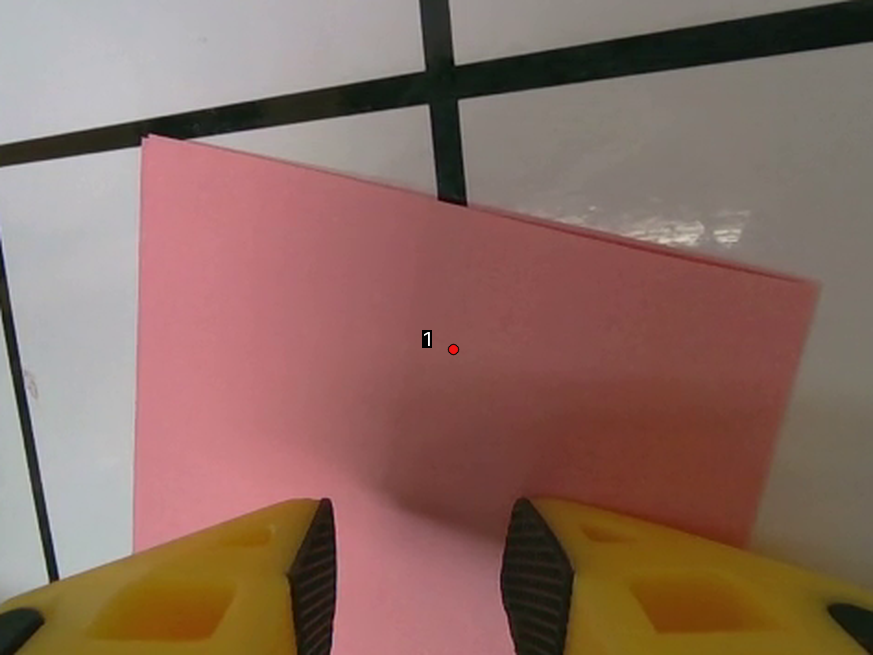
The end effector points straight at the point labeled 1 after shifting 0.3 centimeters to the right and 2.1 centimeters up.
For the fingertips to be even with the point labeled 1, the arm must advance 1.0 centimeters.
